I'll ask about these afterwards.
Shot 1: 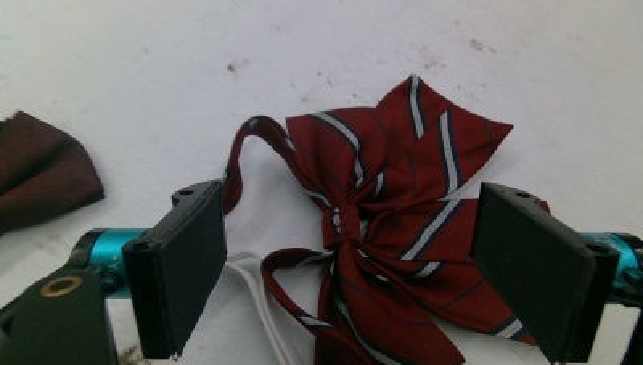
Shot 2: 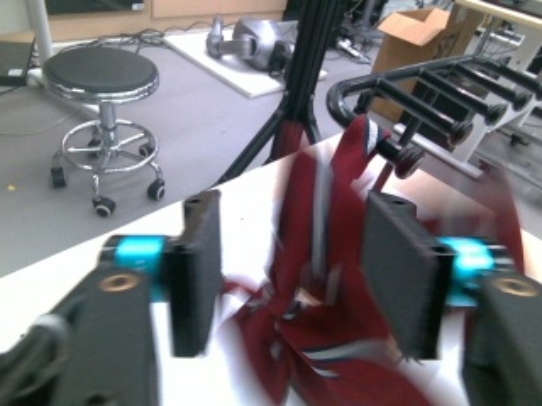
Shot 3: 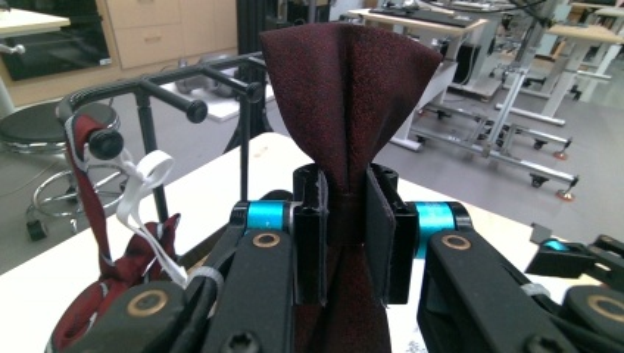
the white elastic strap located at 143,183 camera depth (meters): 0.17
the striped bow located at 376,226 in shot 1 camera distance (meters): 0.15
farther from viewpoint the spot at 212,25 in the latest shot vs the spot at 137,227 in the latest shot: spot at 212,25 in the latest shot
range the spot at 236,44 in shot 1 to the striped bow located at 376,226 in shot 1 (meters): 0.14
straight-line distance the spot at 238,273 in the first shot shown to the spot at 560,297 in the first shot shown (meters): 0.12
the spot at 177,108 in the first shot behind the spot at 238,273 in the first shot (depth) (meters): 0.04
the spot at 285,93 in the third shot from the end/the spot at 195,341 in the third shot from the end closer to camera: spot at 195,341 in the third shot from the end
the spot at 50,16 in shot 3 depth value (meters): 1.20
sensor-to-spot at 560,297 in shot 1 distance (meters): 0.07
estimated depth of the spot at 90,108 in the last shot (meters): 1.07
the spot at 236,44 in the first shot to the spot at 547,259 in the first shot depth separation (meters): 0.14
